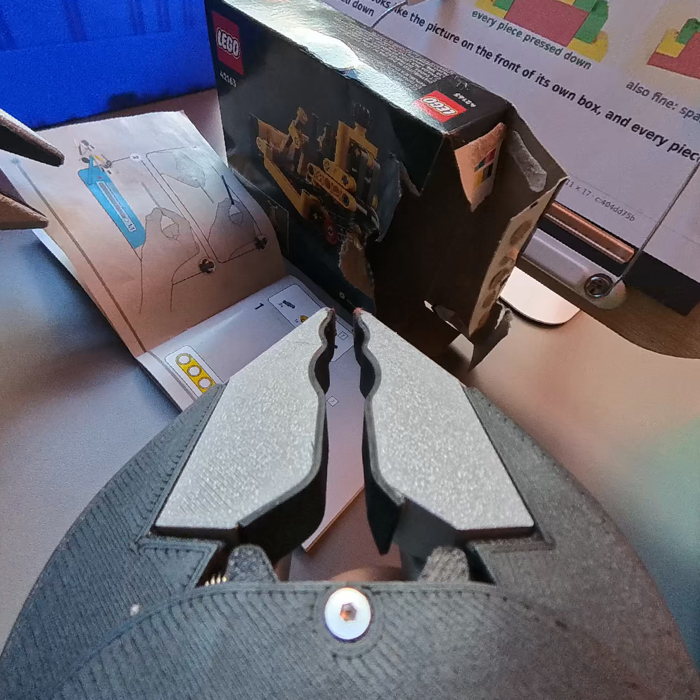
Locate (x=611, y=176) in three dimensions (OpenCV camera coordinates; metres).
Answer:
(0.126, -0.084, 0.187)

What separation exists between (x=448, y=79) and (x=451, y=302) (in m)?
0.089

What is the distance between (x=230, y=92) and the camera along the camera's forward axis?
19.8 cm

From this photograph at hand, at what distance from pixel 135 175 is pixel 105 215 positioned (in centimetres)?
2.8

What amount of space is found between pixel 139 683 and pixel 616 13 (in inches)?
10.78

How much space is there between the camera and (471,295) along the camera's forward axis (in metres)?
0.172

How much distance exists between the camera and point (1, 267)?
20.5 centimetres

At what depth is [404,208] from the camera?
156 millimetres

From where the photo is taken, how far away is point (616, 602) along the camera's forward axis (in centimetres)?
5.5

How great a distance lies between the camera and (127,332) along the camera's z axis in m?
0.183

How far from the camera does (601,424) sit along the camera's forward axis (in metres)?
0.228

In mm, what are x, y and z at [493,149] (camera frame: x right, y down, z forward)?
(56, -78, 150)

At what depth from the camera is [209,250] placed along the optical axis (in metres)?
0.203

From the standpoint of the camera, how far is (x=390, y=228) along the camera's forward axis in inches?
6.53

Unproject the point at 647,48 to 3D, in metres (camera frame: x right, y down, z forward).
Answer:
(0.133, -0.135, 0.173)

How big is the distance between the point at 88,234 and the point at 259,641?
18.8 cm

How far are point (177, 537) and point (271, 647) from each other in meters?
0.025

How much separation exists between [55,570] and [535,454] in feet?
0.279
